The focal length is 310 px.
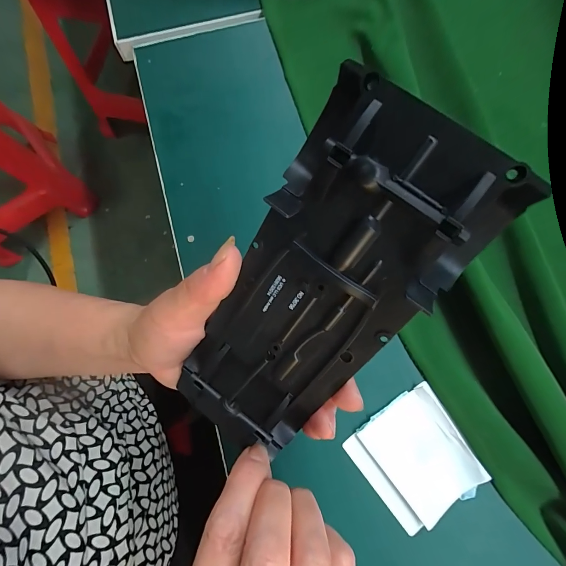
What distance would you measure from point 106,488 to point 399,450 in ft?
0.749

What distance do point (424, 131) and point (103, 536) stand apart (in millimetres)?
326

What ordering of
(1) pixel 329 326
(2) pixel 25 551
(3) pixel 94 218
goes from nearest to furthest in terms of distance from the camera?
(1) pixel 329 326 → (2) pixel 25 551 → (3) pixel 94 218

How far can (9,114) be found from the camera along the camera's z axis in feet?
2.987

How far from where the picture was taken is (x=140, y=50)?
0.286m

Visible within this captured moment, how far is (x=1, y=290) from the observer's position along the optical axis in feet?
0.777

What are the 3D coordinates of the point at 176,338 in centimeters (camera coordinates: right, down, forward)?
(-5.5, 2.9, 16.1)

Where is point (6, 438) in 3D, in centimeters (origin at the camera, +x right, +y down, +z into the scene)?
(-16.7, 9.4, 18.9)

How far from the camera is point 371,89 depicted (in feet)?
0.315

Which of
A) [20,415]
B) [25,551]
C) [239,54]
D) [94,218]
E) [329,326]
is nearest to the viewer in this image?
[329,326]

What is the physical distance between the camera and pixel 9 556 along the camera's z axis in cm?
16.5

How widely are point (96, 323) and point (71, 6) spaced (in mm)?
904

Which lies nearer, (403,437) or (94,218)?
(403,437)

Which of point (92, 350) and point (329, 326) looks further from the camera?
point (92, 350)

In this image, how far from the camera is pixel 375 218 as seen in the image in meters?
0.110

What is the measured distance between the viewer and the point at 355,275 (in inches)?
4.68

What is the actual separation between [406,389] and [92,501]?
9.99 inches

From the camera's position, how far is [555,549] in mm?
198

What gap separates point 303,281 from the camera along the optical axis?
12.8cm

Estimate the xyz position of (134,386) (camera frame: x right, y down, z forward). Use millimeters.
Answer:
(-173, 120, 363)

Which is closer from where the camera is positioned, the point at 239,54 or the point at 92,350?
the point at 92,350

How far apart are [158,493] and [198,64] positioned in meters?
0.406

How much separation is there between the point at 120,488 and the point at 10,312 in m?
0.164
